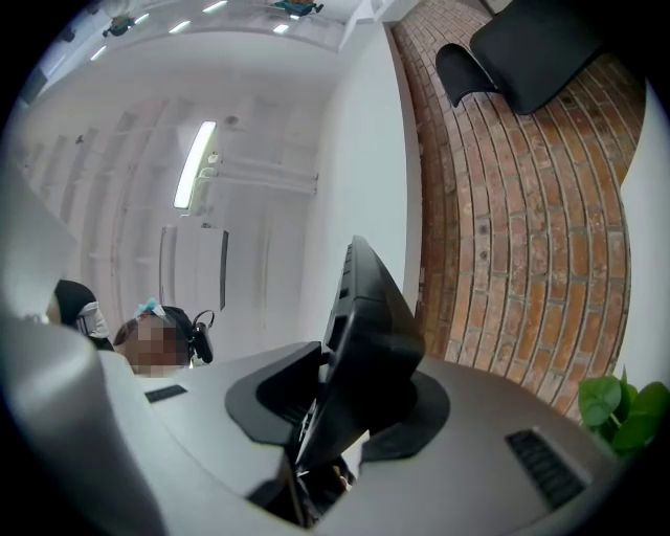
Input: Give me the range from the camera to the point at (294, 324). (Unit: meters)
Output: 2.003 m.
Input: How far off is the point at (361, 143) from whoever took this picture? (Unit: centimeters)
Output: 85.4 cm.
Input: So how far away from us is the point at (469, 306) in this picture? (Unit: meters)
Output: 0.427 m.
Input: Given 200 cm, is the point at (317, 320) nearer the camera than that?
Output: Yes.
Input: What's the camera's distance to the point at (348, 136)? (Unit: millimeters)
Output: 1043 mm.
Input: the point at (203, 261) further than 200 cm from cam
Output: No.
